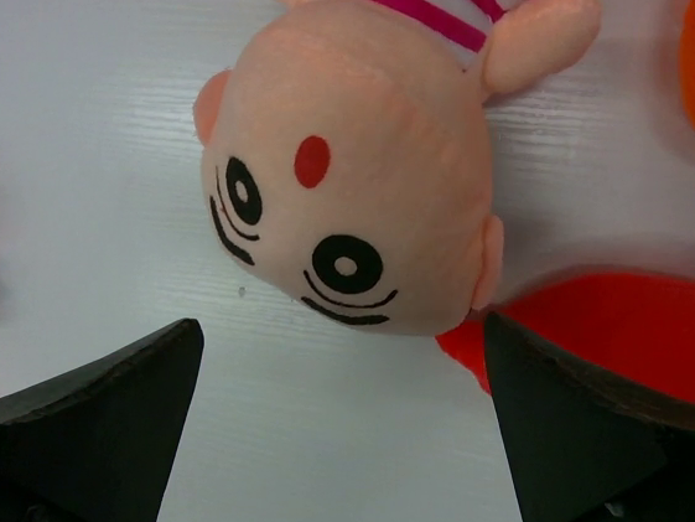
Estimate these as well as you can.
(1) Which of the two, pixel column 485, row 165 or pixel column 60, row 399, is further from the camera?
Solution: pixel column 485, row 165
(2) Pixel column 488, row 329 vs pixel column 533, row 118: is the first one nearer the camera?
Solution: yes
(3) Camera distance of the orange-footed doll at column 349, row 199?
Solution: ~13.5cm
(4) Along the viewing direction, how far away is pixel column 691, row 212?
Solution: ~19.5cm
